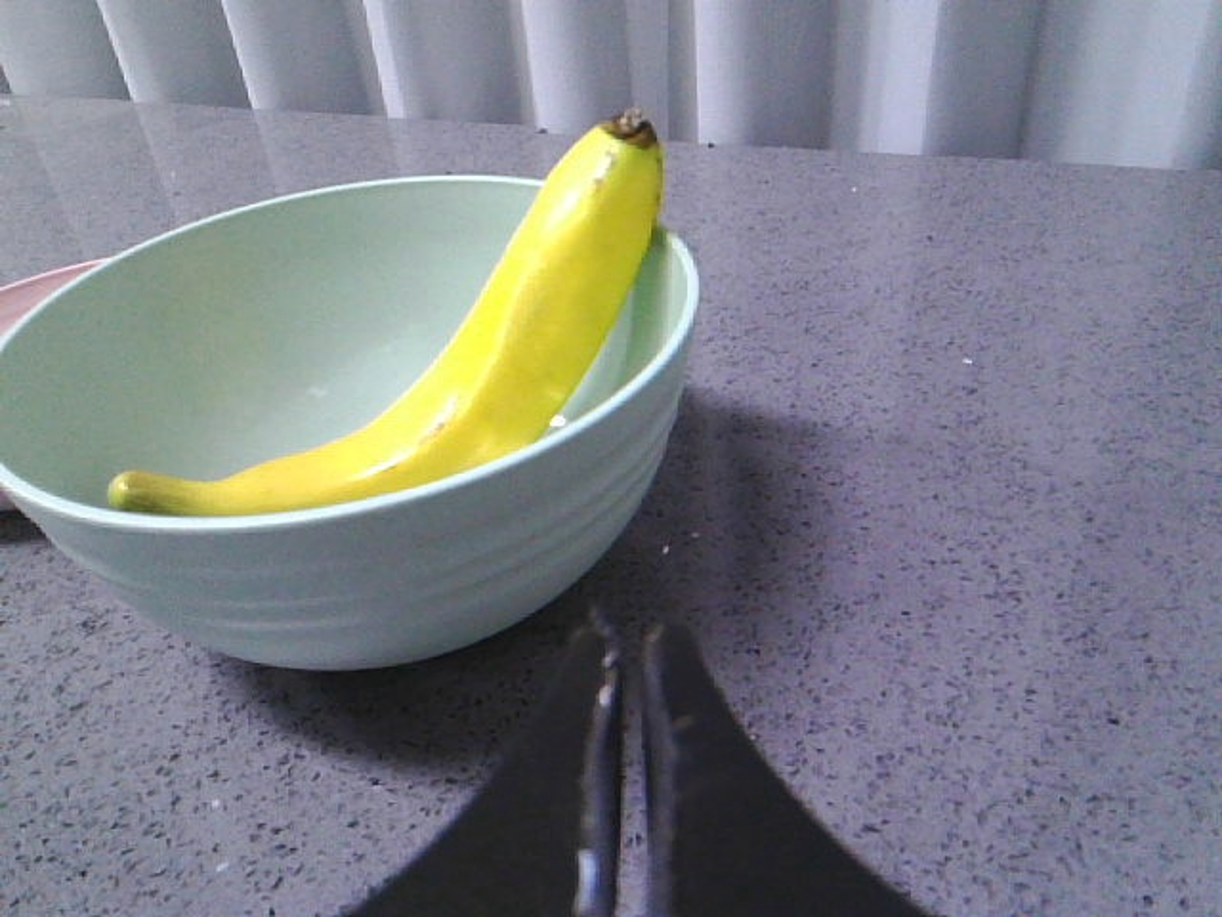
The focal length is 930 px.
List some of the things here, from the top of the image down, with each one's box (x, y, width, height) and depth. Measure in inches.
- yellow banana: [107, 109, 556, 407]; 11.1 in
- light green bowl: [0, 178, 699, 491]; 13.0 in
- pink plate: [0, 260, 103, 252]; 18.5 in

